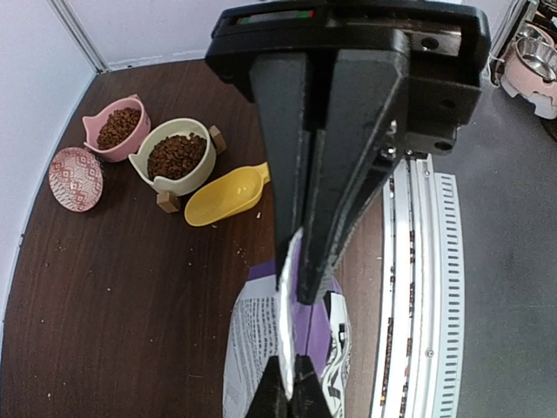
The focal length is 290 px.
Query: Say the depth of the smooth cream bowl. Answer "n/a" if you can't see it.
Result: Around 41.4 cm
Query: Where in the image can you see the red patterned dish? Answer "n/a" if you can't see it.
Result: column 76, row 178
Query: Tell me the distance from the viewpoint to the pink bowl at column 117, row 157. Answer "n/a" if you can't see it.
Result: Around 45.9 cm
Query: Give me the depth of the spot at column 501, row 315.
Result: Around 34.4 cm
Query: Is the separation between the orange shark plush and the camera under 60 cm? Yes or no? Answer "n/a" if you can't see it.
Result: n/a
